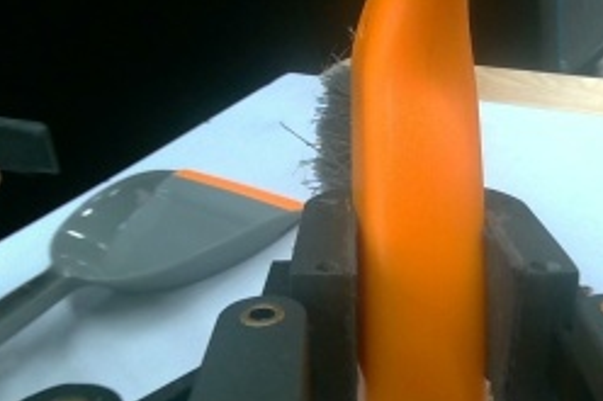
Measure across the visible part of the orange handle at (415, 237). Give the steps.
Physical size ≈ 1.9 cm
Edge pixels: (360, 237), (479, 238)
Size in pixels = √((479 − 360)² + (238 − 237)²) = 119 px
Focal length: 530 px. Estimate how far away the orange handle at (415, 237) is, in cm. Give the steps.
Distance = focal length × physical size / size in pixels = 530 × 1.9 / 119 = 8.5 cm
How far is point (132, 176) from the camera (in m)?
0.467
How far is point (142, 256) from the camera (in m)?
0.394
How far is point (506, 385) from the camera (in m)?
0.079
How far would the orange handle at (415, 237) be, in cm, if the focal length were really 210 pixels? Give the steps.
Distance = focal length × physical size / size in pixels = 210 × 1.9 / 119 = 3.4 cm
